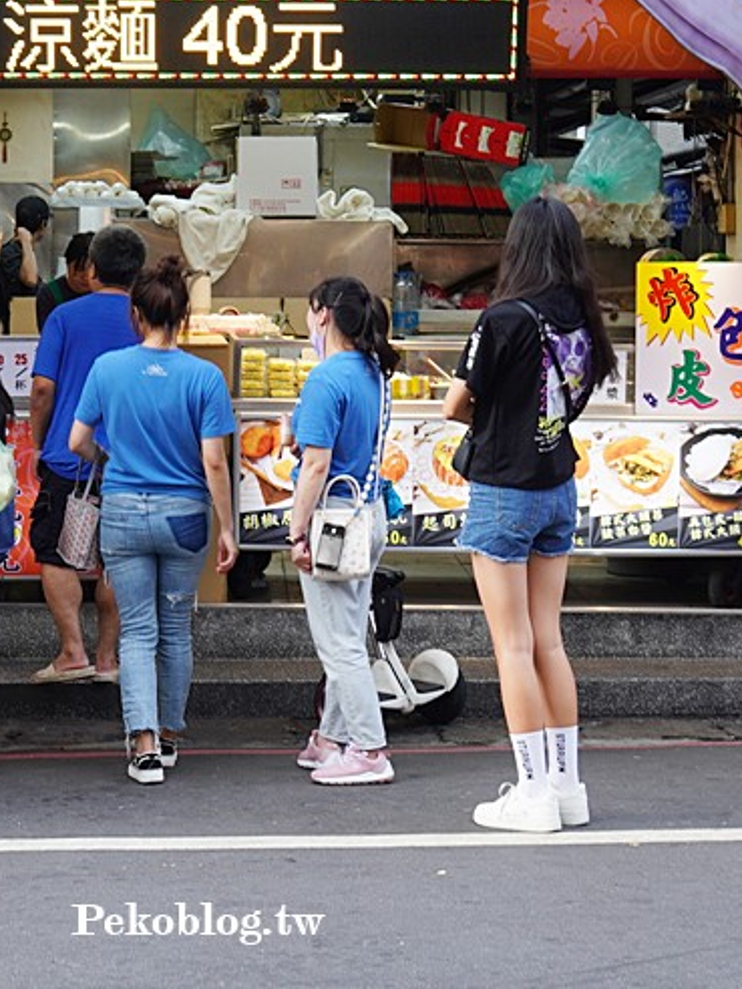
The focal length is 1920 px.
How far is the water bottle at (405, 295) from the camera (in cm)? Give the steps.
Opposite edges: (407, 262), (404, 338)
Real span ≈ 42.4 cm
Span in the image = √((407 - 404)² + (338 - 262)²) = 76 px
Depth = focal length × real span / span in the image = 1920 × 42.4 / 76 = 1071.2 cm
